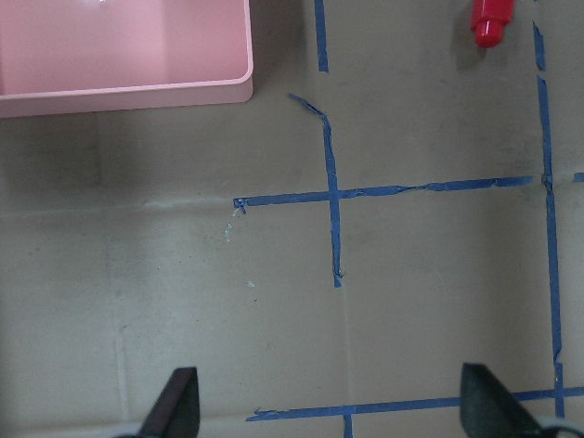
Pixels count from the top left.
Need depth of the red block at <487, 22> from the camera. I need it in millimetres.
About 440 millimetres.

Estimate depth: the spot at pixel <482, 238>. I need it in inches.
About 18.6 inches.

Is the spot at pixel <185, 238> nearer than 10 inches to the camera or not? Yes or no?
No.

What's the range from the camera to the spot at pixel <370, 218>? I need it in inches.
About 18.6 inches.

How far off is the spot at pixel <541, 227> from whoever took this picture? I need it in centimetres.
About 47.3 centimetres.

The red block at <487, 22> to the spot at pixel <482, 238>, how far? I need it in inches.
About 8.9 inches.

